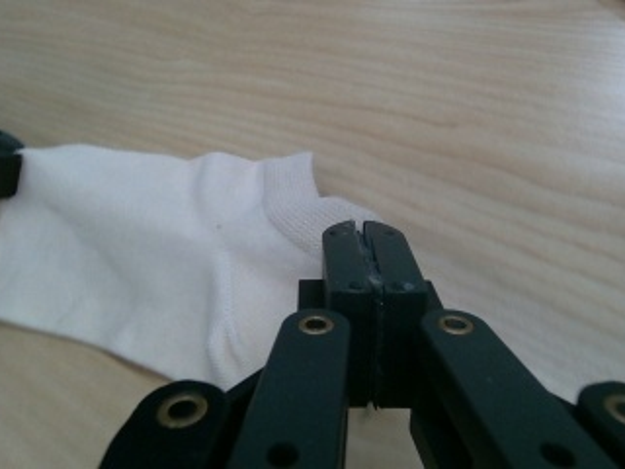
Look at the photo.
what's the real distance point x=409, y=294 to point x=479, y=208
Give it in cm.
Approximately 8.2 cm
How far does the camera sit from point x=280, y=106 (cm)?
Approximately 19.6 cm
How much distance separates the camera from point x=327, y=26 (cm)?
Approximately 22.3 cm
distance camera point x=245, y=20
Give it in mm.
Approximately 243 mm
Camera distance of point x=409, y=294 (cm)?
Approximately 7.7 cm
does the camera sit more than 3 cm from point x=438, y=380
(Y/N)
Y
